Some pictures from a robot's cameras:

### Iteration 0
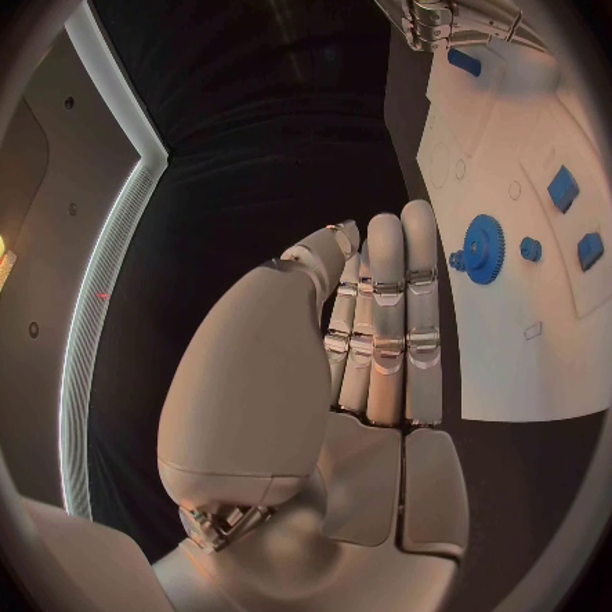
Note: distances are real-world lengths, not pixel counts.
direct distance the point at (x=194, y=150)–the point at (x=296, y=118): 79.1 centimetres
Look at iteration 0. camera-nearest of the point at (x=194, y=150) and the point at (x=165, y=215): the point at (x=165, y=215)
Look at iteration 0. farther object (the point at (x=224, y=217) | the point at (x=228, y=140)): the point at (x=228, y=140)

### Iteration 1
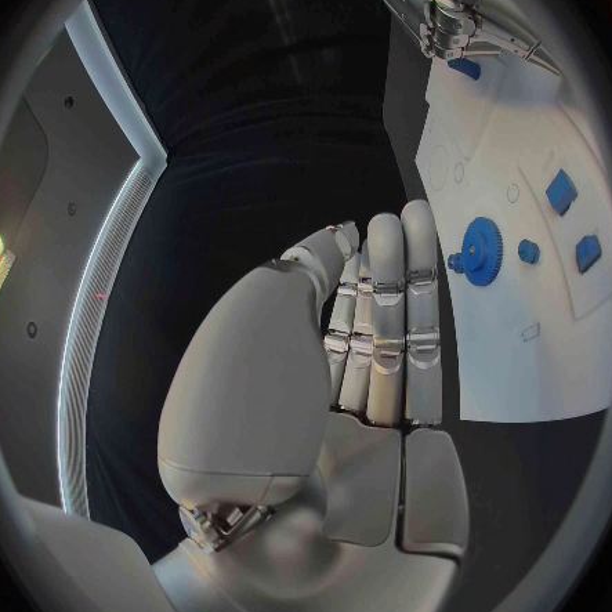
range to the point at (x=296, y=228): 77.2 centimetres
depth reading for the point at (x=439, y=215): 24.3 centimetres
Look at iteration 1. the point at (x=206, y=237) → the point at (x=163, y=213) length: 46.7 centimetres
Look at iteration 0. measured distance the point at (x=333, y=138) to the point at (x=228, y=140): 70.9 centimetres
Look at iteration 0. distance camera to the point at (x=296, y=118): 95.1 centimetres
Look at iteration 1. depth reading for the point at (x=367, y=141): 87.7 centimetres
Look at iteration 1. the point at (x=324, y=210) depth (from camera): 78.4 centimetres
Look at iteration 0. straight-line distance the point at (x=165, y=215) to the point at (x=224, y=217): 49.4 centimetres
